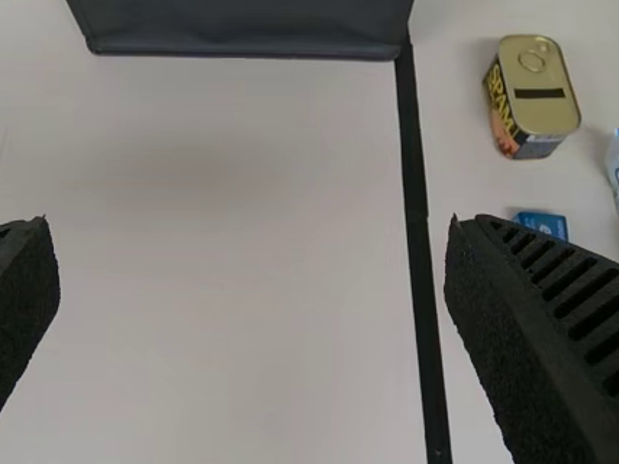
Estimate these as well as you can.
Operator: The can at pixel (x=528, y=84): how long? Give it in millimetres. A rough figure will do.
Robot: About 111 millimeters
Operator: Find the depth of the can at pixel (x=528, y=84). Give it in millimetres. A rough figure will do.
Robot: About 474 millimeters
